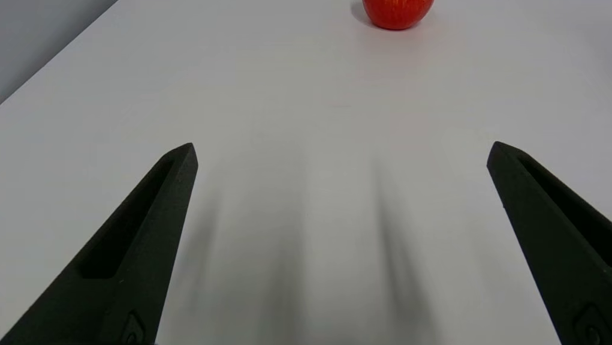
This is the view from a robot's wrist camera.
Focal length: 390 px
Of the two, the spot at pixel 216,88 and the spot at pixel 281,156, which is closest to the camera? spot at pixel 281,156
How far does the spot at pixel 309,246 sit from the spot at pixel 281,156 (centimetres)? 8.1
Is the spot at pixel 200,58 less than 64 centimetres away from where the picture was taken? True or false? True.
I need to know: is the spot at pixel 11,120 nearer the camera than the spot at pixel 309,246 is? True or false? False.
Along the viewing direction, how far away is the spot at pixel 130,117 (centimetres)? 31.2
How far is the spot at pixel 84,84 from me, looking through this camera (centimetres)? 35.0
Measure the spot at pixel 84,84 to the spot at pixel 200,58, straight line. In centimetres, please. 10.6
